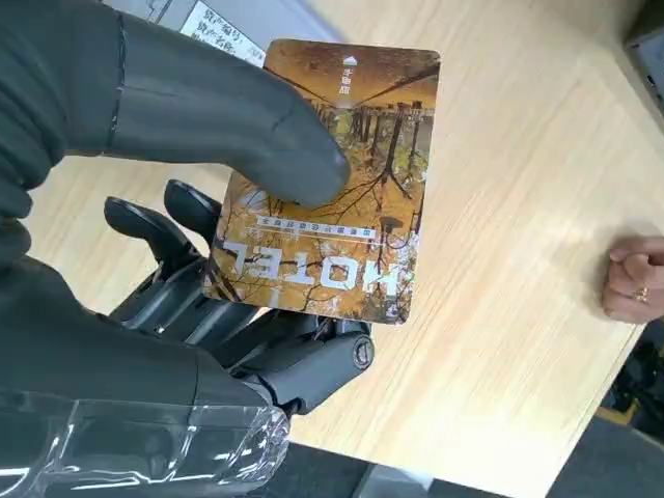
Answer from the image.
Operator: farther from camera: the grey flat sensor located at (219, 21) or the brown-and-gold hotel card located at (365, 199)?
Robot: The grey flat sensor is more distant.
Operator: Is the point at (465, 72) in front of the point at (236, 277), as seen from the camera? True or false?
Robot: false
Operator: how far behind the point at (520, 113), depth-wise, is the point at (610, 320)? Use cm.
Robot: Approximately 13.2 cm.
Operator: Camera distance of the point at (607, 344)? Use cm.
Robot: Close to 46.4 cm.
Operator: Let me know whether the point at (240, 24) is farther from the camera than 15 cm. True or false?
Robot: true
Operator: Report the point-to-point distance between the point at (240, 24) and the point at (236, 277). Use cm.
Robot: Approximately 13.8 cm.
